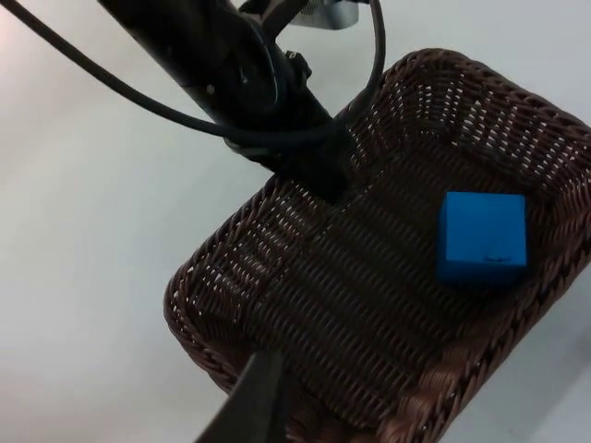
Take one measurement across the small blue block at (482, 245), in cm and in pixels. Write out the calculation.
Actual span ~ 6.3 cm
Endpoints: (481, 284), (484, 194)
Span in the image = sqrt((484 - 481)**2 + (284 - 194)**2) = 90 px
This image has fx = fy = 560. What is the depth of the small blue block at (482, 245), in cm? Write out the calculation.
Depth = focal length * actual span / span in the image = 560 * 6.3 / 90 = 39.2 cm
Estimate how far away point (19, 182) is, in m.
0.512
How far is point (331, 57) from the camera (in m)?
0.523
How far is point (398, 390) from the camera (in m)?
0.390
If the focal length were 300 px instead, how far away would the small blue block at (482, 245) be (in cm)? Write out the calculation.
Depth = focal length * actual span / span in the image = 300 * 6.3 / 90 = 21.0 cm
